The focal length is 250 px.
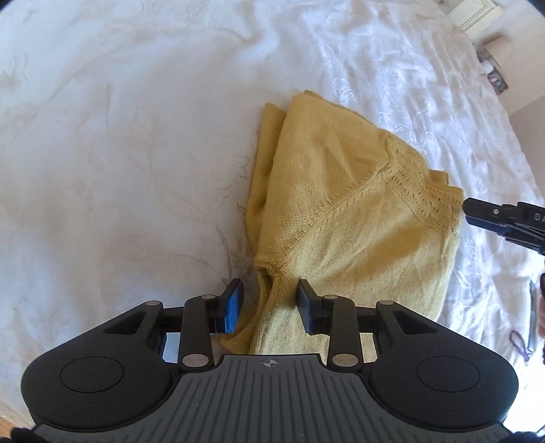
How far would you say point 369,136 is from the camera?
0.584ft

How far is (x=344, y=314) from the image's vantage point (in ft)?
0.287

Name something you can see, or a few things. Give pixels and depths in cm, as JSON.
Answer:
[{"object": "small yellow knitted sweater", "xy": [344, 208], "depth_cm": 15.4}, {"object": "white bedspread", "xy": [119, 153], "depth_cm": 14.1}]

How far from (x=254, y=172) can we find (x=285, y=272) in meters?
0.075

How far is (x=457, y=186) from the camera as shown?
0.291m

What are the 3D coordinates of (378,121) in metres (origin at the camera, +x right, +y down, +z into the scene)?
(0.117, -0.117, 0.242)

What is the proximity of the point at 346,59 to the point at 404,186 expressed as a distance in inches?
7.55

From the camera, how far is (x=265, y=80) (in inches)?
7.80

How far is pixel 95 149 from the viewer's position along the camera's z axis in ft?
0.442

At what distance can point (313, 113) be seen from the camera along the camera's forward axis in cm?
17.0

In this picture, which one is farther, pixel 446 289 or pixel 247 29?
pixel 247 29

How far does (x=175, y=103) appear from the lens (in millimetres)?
164

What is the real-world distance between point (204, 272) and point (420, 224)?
0.535 ft

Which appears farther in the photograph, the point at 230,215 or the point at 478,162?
the point at 478,162

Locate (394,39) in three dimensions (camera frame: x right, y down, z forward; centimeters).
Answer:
(23.4, -36.0, 33.9)

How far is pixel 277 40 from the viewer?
21.7cm

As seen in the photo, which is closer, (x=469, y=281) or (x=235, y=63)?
(x=235, y=63)

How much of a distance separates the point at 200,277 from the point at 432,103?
0.426 m
